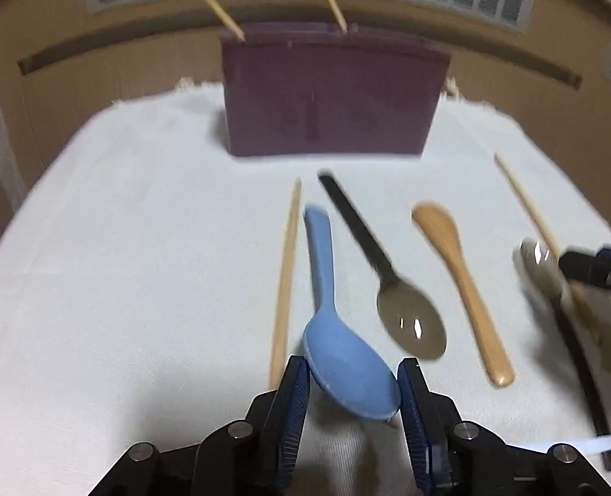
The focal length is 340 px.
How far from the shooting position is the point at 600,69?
34.9 centimetres

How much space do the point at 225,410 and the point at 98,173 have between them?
24.9cm

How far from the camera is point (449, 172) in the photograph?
0.941 ft

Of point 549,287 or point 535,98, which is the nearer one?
point 549,287

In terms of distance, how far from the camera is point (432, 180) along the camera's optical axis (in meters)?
0.28

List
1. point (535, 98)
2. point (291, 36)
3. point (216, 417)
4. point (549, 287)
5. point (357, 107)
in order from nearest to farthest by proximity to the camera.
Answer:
point (216, 417)
point (549, 287)
point (291, 36)
point (357, 107)
point (535, 98)

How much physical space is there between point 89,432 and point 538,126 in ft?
2.17

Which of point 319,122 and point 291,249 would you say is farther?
point 319,122

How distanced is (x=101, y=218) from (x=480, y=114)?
1.552 feet

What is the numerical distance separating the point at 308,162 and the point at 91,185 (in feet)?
0.64

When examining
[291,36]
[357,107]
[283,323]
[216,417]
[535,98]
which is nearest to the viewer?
[216,417]

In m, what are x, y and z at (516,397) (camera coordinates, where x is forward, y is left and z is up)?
(0.135, -0.107, -0.076)

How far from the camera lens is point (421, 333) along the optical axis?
164mm

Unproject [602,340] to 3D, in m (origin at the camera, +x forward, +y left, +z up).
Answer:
(0.158, -0.202, -0.060)

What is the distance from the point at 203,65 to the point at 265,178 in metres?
0.25

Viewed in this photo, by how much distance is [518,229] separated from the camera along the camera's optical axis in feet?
0.78

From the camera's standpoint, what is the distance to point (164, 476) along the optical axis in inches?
2.48

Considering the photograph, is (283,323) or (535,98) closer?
(283,323)

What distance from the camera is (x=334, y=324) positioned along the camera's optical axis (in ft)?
0.50

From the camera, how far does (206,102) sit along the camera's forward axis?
1.221 feet

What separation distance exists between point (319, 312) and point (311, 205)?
9.9 centimetres

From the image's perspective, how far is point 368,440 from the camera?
124 millimetres

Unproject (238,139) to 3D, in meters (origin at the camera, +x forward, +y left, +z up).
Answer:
(0.266, 0.057, 0.090)
